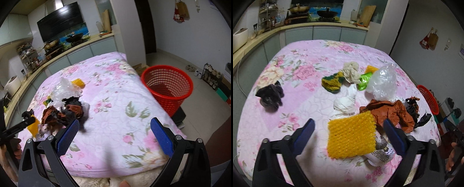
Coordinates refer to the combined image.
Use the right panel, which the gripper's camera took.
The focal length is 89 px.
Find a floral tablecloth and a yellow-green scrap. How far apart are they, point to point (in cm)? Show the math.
Floral tablecloth: at (302, 62), depth ≈ 26.9 cm
Yellow-green scrap: at (332, 83), depth ≈ 19.9 cm
Offset across the image ≈ 15.6 cm
Depth offset = 26.9 - 19.9 = 7.0 cm
Straight-line distance = sqrt(offset across the image^2 + depth offset^2) = sqrt(15.6^2 + 7.0^2) = 17.1 cm
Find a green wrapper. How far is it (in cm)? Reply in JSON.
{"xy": [364, 80], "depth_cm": 23.5}
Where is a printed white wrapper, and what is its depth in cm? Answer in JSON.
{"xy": [383, 152], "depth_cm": 10.2}
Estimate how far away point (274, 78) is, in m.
0.200
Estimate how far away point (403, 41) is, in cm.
170.3
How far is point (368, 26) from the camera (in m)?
0.965
